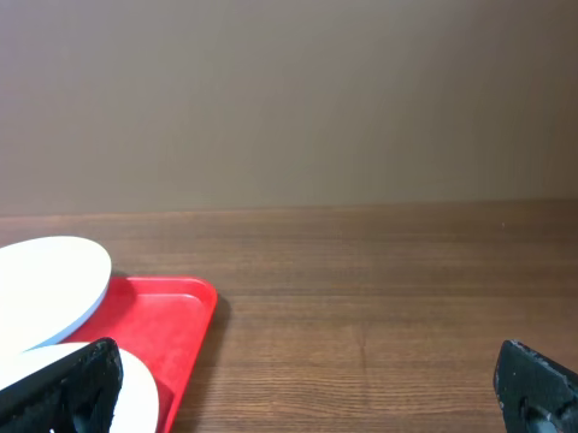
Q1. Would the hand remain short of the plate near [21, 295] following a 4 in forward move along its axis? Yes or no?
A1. yes

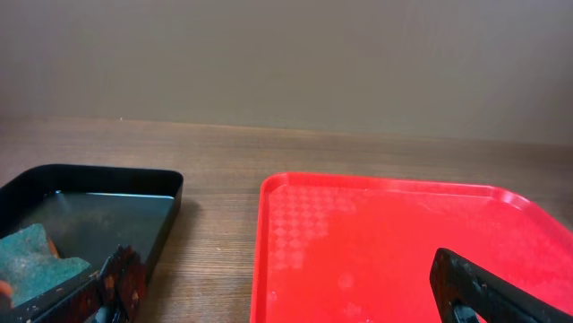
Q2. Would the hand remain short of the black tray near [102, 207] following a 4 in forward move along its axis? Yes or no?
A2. yes

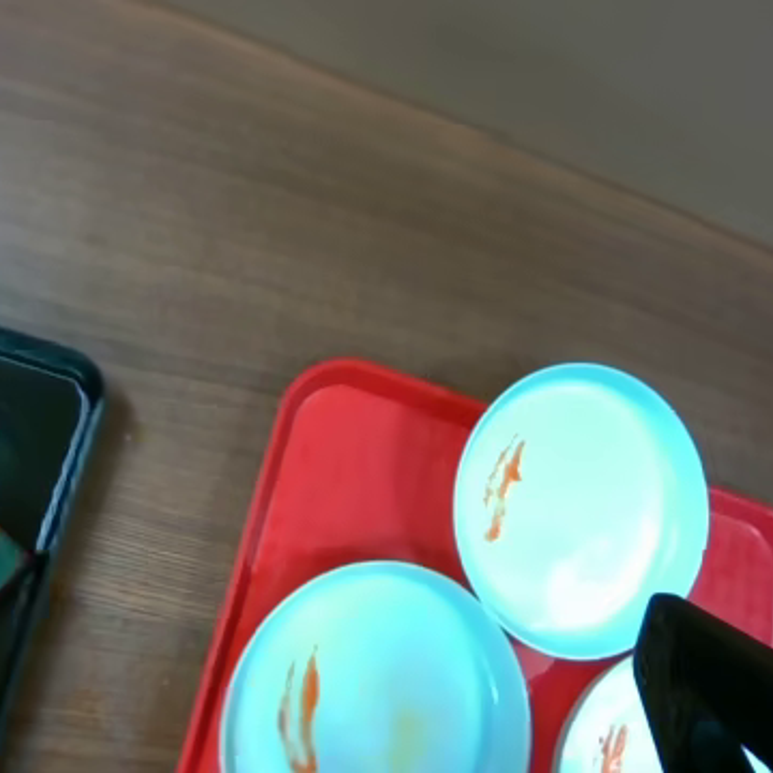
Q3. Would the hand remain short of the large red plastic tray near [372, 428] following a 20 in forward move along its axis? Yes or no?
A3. no

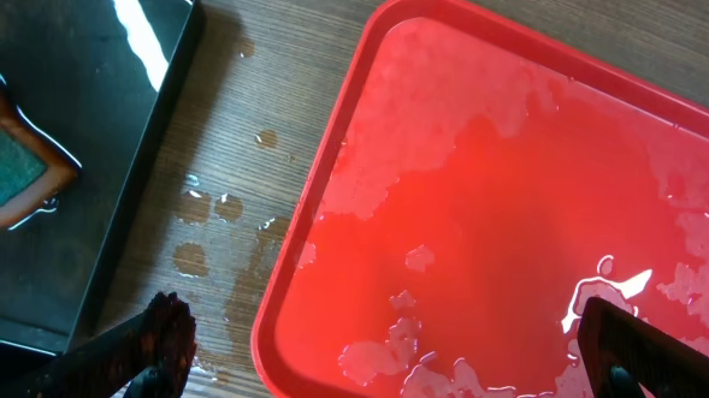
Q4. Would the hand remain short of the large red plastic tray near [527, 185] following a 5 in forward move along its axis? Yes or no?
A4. yes

